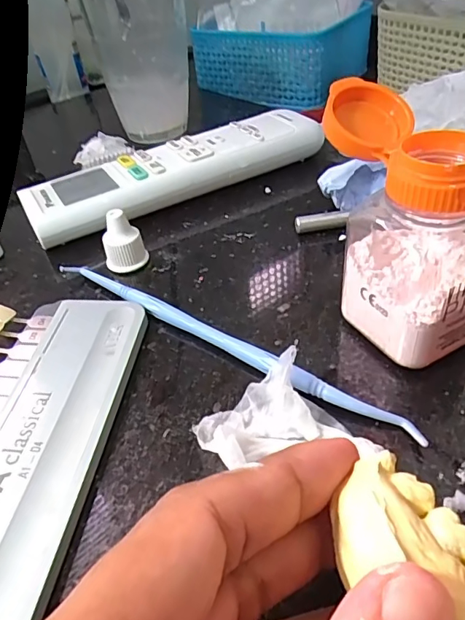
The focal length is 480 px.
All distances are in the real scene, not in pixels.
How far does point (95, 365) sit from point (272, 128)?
0.606ft

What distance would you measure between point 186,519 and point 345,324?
118 millimetres

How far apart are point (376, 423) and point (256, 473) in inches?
2.73

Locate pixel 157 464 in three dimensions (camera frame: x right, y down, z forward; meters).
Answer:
(-0.023, 0.048, 0.147)

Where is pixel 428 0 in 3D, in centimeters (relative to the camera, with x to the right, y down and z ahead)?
(11.7, -18.4, 28.4)

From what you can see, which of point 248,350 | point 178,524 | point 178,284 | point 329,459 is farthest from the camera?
point 178,284

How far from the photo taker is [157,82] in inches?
12.59

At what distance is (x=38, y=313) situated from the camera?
7.96 inches

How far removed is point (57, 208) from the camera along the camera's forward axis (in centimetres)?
23.9

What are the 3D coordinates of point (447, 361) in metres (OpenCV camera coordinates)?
(0.075, 0.018, 0.166)

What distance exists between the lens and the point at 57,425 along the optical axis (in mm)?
154

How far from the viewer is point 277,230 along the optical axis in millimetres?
243

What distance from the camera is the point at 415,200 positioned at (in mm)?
136

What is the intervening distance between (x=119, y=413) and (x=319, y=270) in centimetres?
10.6

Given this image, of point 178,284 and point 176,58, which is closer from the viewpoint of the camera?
point 178,284

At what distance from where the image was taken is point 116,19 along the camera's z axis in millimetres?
288

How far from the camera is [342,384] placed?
0.17m

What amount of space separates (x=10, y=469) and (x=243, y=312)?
100 millimetres

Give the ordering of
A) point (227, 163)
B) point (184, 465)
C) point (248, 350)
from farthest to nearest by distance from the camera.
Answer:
point (227, 163), point (248, 350), point (184, 465)

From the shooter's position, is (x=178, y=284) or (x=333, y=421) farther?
(x=178, y=284)

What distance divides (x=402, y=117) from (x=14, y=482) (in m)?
0.17

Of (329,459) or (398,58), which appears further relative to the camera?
(398,58)

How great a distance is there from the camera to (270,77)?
16.10 inches
